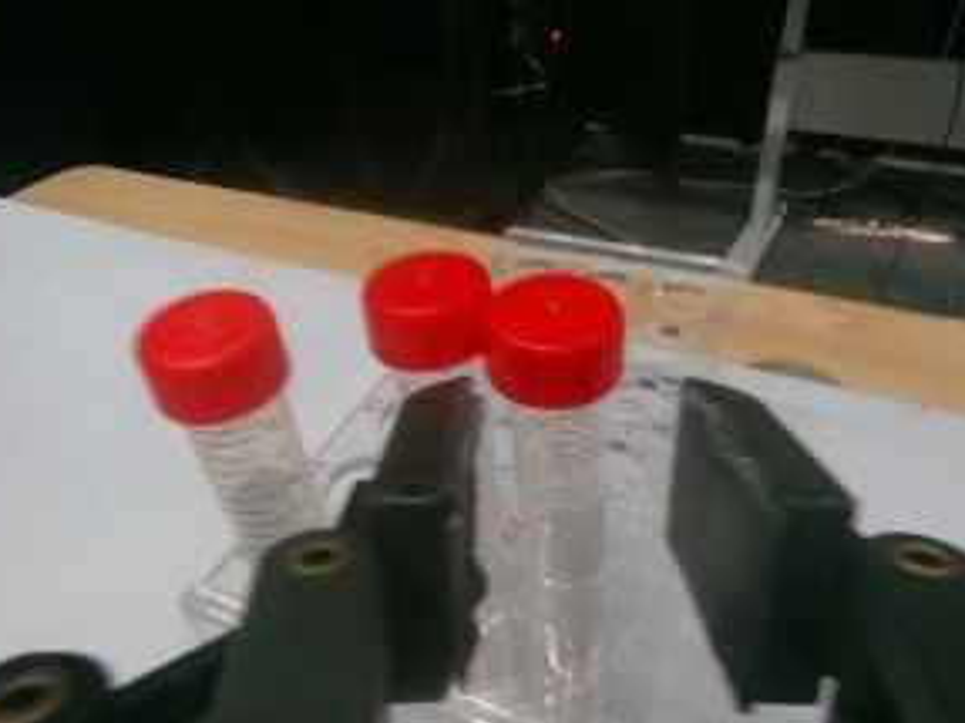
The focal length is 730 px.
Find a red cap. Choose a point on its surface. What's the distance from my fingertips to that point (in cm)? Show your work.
Where the fingertips would meet: at (561, 445), depth ~ 11.2 cm
Red cap: at (213, 364), depth ~ 10.3 cm
Forward = object depth - fingertip depth = 10.3 - 11.2 = -0.9 cm
Right of the fingertips ~ -5.0 cm
Down from the fingertips ~ -1.2 cm
Total distance = sqrt(forward**2 + right**2 + down**2) = sqrt((-0.9)**2 + (-5.0)**2 + (-1.2)**2) = 5.2 cm
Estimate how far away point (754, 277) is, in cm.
148.2
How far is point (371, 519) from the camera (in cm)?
7.2
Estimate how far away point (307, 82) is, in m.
1.43
